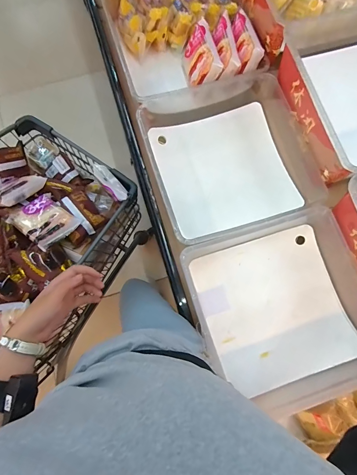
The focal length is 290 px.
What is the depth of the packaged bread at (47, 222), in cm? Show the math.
Edge pixels: (6, 219), (80, 224)
Actual size ≈ 15.5 cm
Apparent size = √((80 − 6)² + (224 − 219)²) = 74 px
Distance = focal length × actual size ÷ apparent size = 290 × 15.5 ÷ 74 = 60.7 cm
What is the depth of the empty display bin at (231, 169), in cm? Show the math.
Edge pixels: (154, 176), (298, 130)
Actual size ≈ 32.0 cm
Apparent size = √((298 − 154)² + (176 − 130)²) = 151 px
Distance = focal length × actual size ÷ apparent size = 290 × 32.0 ÷ 151 = 61.5 cm
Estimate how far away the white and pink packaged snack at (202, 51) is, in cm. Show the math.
Edge pixels: (194, 24), (215, 80)
Actual size ≈ 13.1 cm
Apparent size = √((215 − 194)² + (80 − 24)²) = 60 px
Distance = focal length × actual size ÷ apparent size = 290 × 13.1 ÷ 60 = 63.3 cm
